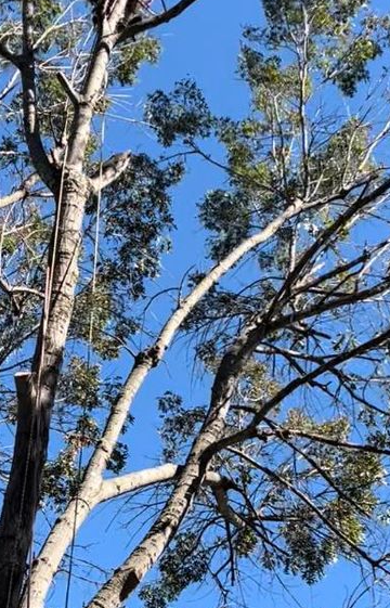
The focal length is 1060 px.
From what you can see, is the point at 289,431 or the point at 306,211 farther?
the point at 306,211

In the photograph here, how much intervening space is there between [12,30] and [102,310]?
9.04 feet

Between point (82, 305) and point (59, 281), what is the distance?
12.9ft

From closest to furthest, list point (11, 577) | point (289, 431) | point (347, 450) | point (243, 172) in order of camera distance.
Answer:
point (11, 577) → point (289, 431) → point (347, 450) → point (243, 172)

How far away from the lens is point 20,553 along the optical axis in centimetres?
435

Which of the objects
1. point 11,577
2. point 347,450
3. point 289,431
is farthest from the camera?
point 347,450

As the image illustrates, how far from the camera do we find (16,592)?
14.1 ft

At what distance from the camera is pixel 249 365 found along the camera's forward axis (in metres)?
9.84

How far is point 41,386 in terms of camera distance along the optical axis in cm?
481

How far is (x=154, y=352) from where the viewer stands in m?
6.68

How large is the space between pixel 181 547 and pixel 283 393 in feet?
9.26

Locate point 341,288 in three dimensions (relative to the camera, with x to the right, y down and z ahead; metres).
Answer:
(1.24, -0.12, 9.07)

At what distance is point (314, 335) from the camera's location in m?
7.99

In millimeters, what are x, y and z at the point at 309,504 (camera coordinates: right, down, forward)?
(787, 1378, 7226)

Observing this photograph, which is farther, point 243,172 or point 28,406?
point 243,172

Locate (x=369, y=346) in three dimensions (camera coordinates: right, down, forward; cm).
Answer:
(102, 25, 625)

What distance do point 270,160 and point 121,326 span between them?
252cm

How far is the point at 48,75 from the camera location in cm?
924

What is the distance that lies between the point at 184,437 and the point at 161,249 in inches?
68.7

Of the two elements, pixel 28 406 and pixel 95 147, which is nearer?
pixel 28 406

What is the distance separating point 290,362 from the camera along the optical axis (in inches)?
318

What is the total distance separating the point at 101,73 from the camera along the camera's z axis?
6.30 metres

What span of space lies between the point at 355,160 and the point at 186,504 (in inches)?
203
